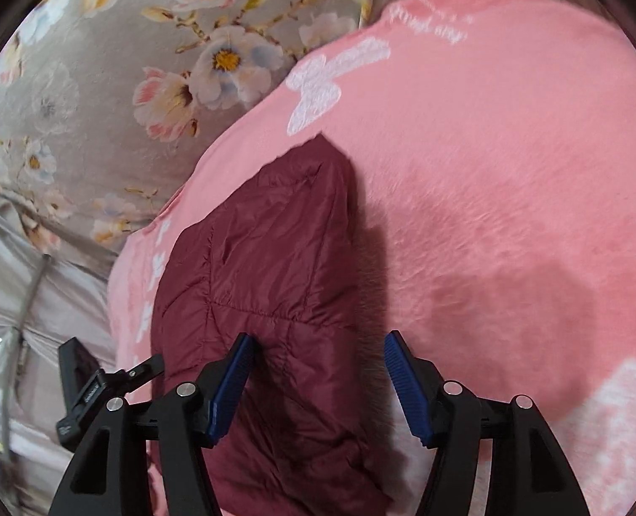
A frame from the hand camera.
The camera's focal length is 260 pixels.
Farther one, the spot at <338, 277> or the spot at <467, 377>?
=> The spot at <338, 277>
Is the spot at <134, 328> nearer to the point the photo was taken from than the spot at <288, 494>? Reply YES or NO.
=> NO
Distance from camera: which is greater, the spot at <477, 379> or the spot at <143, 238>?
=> The spot at <143, 238>
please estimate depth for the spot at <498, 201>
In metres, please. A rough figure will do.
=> 0.12 metres
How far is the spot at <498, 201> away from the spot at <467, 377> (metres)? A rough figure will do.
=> 0.10 metres
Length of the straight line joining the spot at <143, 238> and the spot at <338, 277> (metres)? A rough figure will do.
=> 0.89 metres
